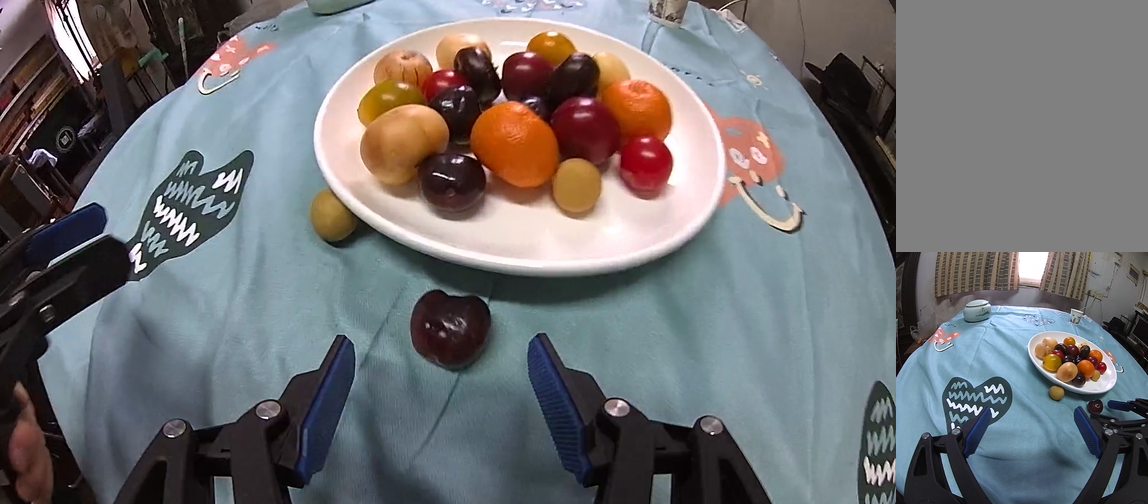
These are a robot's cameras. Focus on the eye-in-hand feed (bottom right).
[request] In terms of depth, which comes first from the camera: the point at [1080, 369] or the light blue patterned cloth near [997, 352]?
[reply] the point at [1080, 369]
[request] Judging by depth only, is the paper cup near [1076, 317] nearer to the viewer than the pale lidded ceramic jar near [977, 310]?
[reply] no
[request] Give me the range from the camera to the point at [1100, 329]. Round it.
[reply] 54 cm
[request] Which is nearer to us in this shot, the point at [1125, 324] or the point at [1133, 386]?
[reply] the point at [1133, 386]
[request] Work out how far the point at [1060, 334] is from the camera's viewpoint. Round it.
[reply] 37 cm
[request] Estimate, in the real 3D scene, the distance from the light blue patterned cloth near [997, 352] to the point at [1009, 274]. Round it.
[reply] 92 cm
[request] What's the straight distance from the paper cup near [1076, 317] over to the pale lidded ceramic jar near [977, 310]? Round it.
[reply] 49 cm
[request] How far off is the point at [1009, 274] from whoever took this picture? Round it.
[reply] 74 cm
